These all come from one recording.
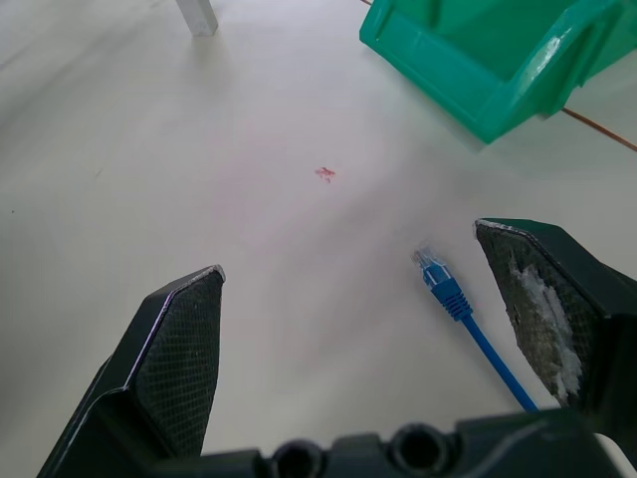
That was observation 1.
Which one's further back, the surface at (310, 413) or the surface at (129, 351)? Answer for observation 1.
surface at (310, 413)

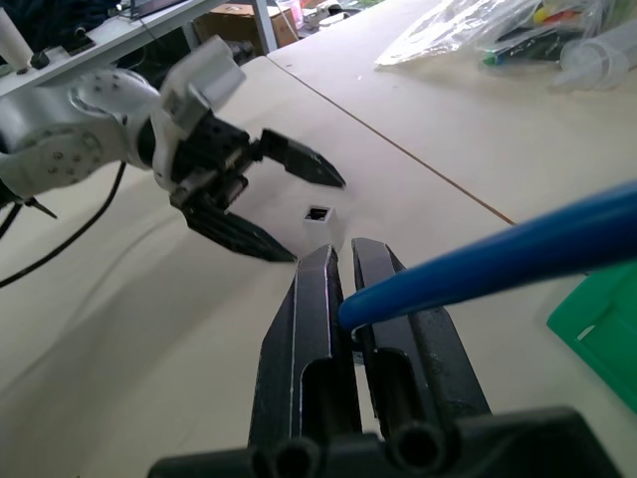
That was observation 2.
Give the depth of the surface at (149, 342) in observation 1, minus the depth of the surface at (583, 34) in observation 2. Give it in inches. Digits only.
-11.8

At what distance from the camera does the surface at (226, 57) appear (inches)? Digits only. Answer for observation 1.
12.0

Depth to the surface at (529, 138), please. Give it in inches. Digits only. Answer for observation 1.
8.7

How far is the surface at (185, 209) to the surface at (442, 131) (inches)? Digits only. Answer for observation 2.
9.5

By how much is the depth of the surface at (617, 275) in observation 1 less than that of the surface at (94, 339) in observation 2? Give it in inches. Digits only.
8.7

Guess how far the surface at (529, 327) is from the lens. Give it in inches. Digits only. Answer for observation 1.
3.1

